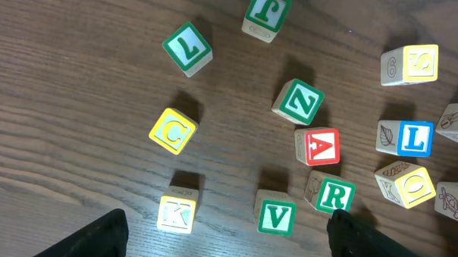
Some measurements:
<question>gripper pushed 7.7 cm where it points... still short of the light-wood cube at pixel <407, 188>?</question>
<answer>yes</answer>
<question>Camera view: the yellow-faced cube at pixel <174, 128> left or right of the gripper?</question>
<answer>For the yellow-faced cube at pixel <174, 128>, it's left.</answer>
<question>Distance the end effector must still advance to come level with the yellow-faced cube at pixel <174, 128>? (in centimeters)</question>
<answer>Close to 11.6 cm.</answer>
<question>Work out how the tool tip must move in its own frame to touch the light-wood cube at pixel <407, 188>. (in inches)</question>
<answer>It's 6.3 in right, 2.4 in down and 4.0 in forward in the gripper's frame.</answer>
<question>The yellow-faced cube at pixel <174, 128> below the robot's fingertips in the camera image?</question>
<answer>No.</answer>
